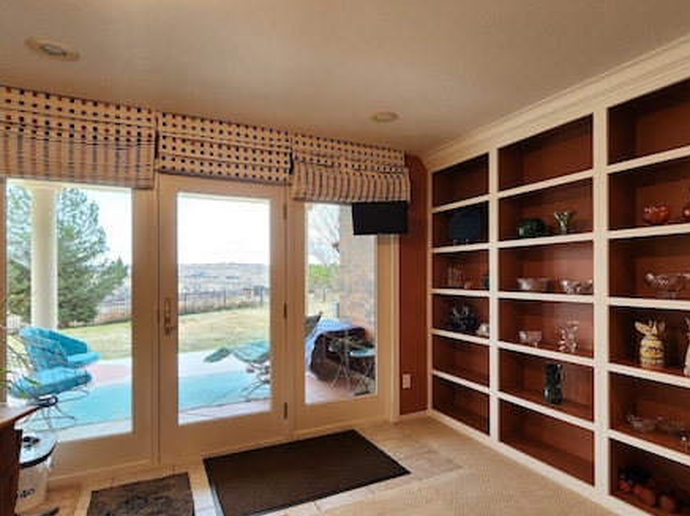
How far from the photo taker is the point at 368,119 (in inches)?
116

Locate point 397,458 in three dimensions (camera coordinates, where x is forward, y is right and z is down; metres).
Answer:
(2.89, 0.38, 1.42)

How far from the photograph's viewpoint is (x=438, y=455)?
2.90 m

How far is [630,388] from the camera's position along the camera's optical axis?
2230mm

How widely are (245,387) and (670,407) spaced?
2.78 m

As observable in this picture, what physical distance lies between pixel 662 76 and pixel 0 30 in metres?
3.05

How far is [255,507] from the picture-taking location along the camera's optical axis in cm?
237

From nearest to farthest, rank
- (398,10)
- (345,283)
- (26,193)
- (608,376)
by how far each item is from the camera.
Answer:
(398,10)
(608,376)
(26,193)
(345,283)

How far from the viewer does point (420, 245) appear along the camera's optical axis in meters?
3.78

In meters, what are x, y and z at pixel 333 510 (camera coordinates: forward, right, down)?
(2.28, -0.05, 1.40)

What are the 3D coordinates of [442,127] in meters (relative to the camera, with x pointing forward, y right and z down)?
(3.05, 0.73, -0.95)

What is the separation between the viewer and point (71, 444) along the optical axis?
277cm

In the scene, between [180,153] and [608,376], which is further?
[180,153]

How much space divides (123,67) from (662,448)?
3313 mm

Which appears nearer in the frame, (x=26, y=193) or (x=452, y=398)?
(x=26, y=193)

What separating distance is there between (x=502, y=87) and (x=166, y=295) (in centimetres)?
253

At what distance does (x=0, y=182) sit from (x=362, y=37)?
7.51ft

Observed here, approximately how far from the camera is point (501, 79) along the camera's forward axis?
7.51 feet

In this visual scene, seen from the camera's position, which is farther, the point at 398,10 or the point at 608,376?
the point at 608,376

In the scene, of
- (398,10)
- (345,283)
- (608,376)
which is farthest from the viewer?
(345,283)

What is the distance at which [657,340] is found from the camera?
6.53 ft

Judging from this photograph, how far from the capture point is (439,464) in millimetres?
2751

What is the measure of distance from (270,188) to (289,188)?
14 cm
